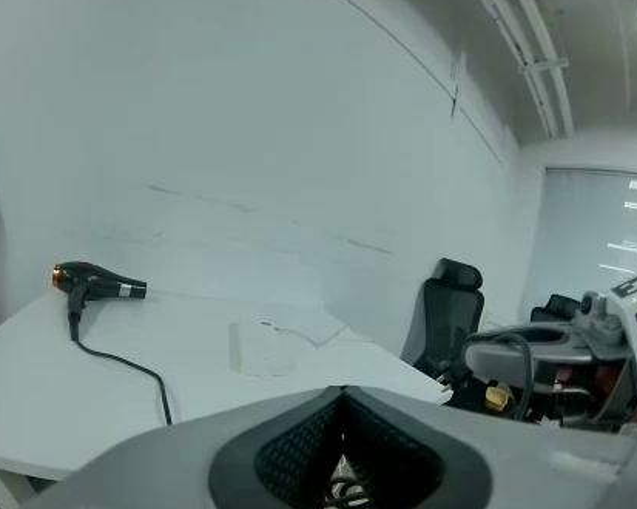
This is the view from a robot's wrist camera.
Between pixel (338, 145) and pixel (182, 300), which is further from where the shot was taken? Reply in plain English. Depth comparison of pixel (182, 300) and pixel (338, 145): the farther is pixel (338, 145).
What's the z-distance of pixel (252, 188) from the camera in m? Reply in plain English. The distance from the camera to pixel (252, 188) is 0.752 meters.
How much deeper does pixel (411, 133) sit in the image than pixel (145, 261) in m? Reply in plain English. The camera's distance to pixel (411, 133) is greater than its distance to pixel (145, 261) by 0.433 meters.
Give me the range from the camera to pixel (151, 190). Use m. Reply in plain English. From the lens, pixel (151, 190) is about 0.611 meters away.
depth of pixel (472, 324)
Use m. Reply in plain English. Pixel (472, 324) lies at roughly 1.276 meters from the camera.
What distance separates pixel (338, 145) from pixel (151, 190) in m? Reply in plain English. The vector from pixel (338, 145) to pixel (151, 190) has a length of 0.664 meters.
